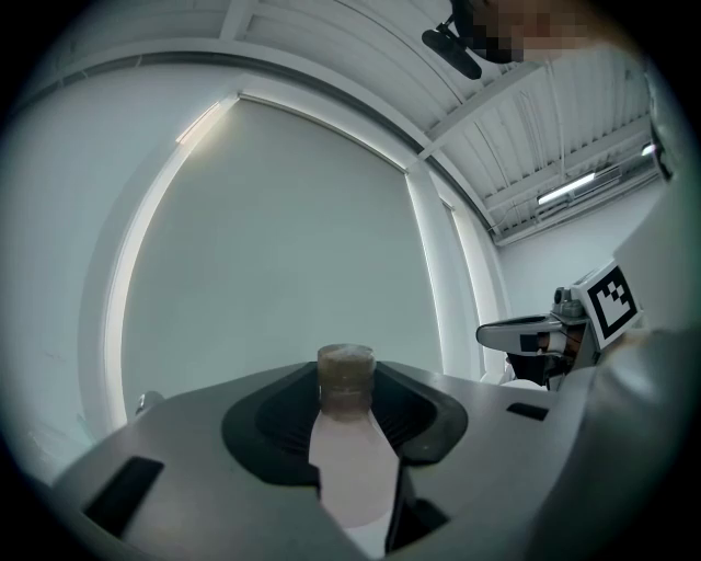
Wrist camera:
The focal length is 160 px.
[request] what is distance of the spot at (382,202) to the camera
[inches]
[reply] The depth is 42.1 inches.
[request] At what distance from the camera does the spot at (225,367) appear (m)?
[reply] It's about 0.372 metres away.
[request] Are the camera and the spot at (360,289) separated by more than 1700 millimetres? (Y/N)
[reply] N.
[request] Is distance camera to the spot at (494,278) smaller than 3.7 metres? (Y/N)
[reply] Y.
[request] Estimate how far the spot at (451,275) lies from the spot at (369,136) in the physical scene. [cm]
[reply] That's roughly 129.9 centimetres.
